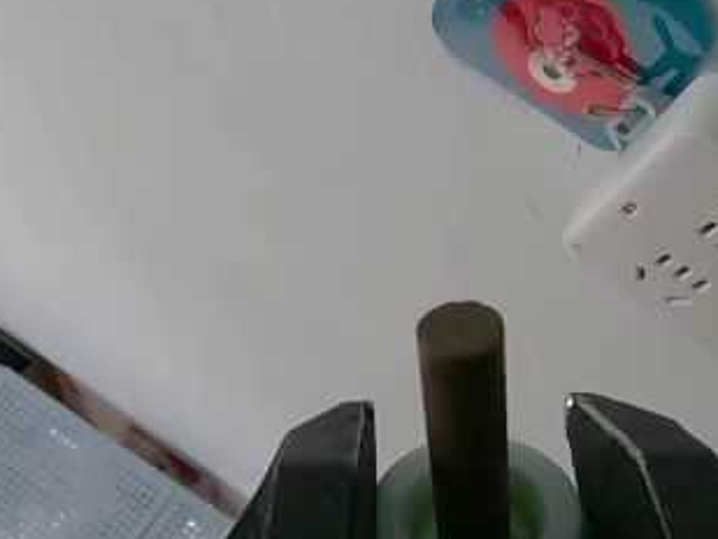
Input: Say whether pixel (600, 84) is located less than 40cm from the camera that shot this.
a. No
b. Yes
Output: b. Yes
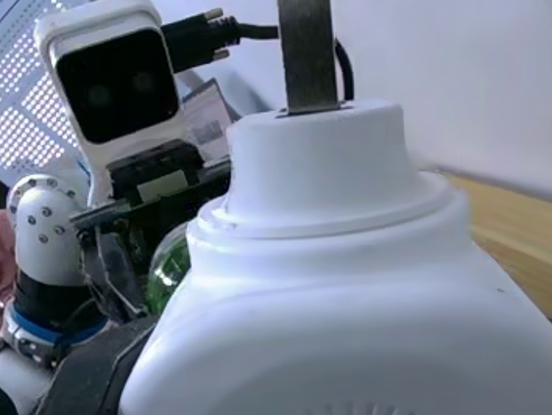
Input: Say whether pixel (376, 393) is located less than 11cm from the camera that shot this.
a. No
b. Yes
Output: b. Yes
